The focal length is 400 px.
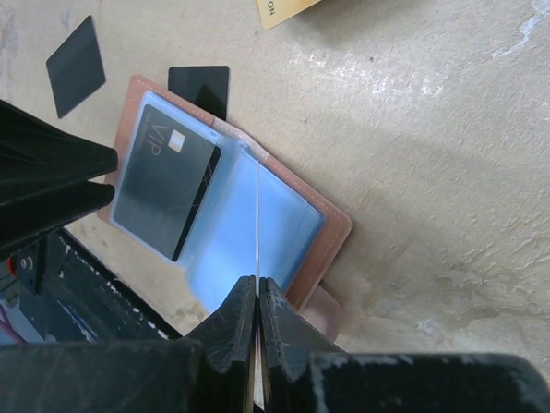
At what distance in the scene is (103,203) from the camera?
0.777 feet

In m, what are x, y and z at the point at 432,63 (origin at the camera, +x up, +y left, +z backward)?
(0.057, -0.063, -0.163)

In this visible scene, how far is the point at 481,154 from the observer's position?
156mm

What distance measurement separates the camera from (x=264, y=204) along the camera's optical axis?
20.6 cm

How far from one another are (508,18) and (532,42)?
1.2 cm

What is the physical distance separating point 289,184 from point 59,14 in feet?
0.896

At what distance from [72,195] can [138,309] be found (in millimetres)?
117

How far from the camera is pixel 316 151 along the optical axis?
19.9 cm

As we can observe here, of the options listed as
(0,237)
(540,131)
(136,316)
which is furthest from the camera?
(136,316)

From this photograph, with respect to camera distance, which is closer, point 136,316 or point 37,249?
point 136,316

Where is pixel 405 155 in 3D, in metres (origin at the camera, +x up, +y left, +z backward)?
(0.022, -0.056, -0.173)

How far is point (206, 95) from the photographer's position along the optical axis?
0.239 metres

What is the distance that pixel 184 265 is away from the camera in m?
0.250

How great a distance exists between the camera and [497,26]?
0.485 feet

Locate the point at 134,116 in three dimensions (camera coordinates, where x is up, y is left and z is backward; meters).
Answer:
(0.052, 0.083, -0.234)

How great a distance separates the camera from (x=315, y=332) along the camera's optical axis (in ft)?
0.295

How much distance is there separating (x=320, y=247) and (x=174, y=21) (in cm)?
16.8

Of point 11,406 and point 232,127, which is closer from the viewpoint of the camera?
point 11,406

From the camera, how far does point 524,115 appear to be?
146 mm

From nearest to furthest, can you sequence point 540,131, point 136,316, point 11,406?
point 11,406 < point 540,131 < point 136,316

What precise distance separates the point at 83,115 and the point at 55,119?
1.92 inches

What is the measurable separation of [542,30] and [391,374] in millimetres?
155
